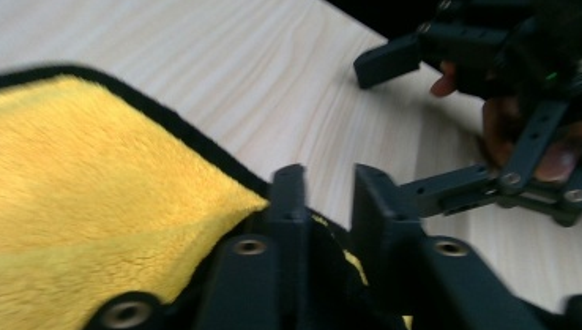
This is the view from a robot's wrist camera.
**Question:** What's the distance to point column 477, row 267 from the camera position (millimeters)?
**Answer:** 60mm

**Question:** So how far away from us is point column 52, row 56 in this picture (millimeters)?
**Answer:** 148mm

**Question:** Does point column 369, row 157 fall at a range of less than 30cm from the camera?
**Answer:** yes

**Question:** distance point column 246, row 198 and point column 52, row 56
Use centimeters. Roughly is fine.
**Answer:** 10cm

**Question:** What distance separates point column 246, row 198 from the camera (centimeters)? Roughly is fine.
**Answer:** 14cm

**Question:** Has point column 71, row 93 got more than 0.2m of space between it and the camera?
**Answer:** no

